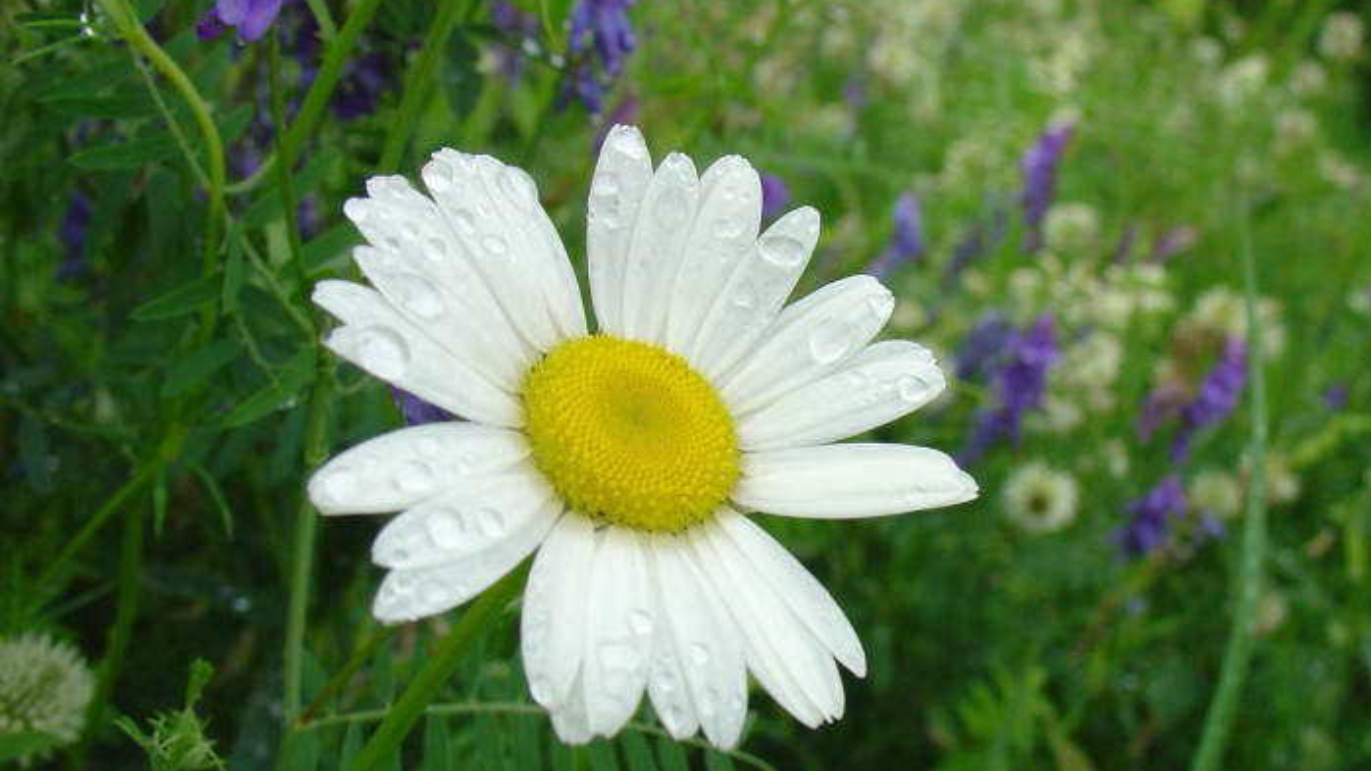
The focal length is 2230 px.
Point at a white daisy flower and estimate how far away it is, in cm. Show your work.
Position in the image: (628, 428)
Opposite edges: (369, 181), (863, 658)
Size in pixels = sqrt((863 - 369)^2 + (658 - 181)^2) = 687 px
True size: about 4.9 cm
Depth = focal length * true size / size in pixels = 2230 * 4.9 / 687 = 15.9 cm
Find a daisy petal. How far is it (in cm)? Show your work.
Position in the image: (850, 481)
Opposite edges: (736, 483), (973, 479)
Size in pixels = sqrt((973 - 736)^2 + (483 - 479)^2) = 237 px
True size: about 1.8 cm
Depth = focal length * true size / size in pixels = 2230 * 1.8 / 237 = 16.9 cm
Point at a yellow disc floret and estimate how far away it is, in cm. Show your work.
Position in the image: (630, 434)
Opposite edges: (530, 369), (724, 497)
Size in pixels = sqrt((724 - 530)^2 + (497 - 369)^2) = 232 px
True size: about 1.7 cm
Depth = focal length * true size / size in pixels = 2230 * 1.7 / 232 = 16.3 cm
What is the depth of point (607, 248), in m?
0.171
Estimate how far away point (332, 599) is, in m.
0.249
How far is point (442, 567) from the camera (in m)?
0.145
